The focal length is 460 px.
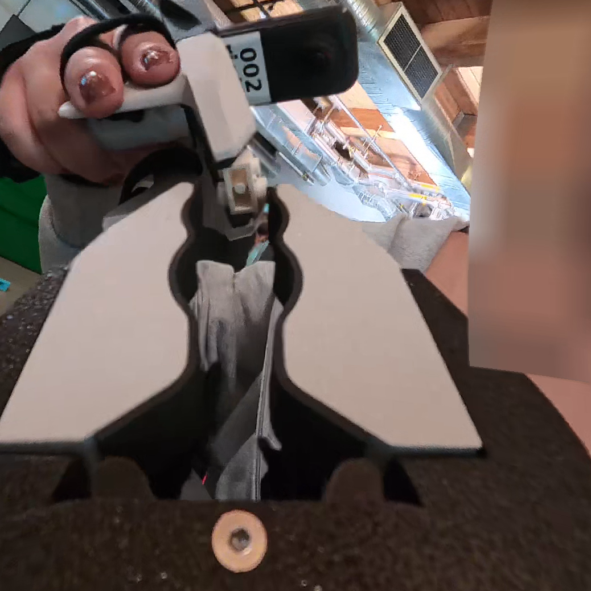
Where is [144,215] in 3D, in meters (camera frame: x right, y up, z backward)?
(-0.037, 0.020, -0.104)

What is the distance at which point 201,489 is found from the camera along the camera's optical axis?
13.53 inches

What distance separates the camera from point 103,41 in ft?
0.47

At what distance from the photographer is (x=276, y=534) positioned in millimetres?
55

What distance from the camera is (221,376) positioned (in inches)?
16.11

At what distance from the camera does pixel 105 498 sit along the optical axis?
5.8 centimetres

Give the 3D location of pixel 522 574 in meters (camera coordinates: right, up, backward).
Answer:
(0.022, -0.028, -0.056)

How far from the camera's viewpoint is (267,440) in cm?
34.6

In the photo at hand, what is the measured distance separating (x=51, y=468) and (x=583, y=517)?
0.07 meters

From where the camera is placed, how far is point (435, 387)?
0.254 ft

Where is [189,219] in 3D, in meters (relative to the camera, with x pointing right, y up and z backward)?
(-0.027, 0.019, -0.108)

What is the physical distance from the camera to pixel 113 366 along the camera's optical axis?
73 mm

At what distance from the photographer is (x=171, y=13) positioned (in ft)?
0.51
